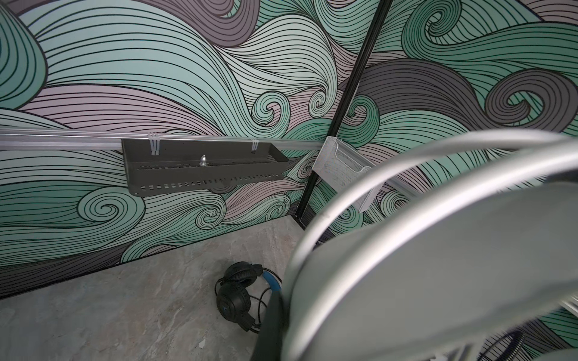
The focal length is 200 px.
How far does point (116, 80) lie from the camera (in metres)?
0.414

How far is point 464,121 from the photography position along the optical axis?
0.572m

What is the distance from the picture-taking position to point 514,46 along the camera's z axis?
491 mm

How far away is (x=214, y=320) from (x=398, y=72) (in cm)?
93.0

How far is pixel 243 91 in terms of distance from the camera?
581mm

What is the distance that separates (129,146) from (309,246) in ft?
1.727

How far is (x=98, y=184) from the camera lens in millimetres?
500

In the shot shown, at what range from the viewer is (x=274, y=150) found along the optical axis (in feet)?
2.243

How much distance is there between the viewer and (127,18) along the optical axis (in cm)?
37.7

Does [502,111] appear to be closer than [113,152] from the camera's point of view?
No

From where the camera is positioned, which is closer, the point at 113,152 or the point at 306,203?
the point at 113,152

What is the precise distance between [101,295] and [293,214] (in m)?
0.783

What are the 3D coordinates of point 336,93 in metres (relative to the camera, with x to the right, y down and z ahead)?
(0.203, -0.339, 0.799)

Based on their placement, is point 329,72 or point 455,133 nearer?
point 455,133

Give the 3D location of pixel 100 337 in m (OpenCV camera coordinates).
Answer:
(-0.436, 0.336, 0.477)

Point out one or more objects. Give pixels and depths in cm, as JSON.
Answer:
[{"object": "black headphones", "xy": [237, 291], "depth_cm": 56.0}]

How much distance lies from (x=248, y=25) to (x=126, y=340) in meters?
0.774

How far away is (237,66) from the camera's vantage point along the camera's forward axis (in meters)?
0.536
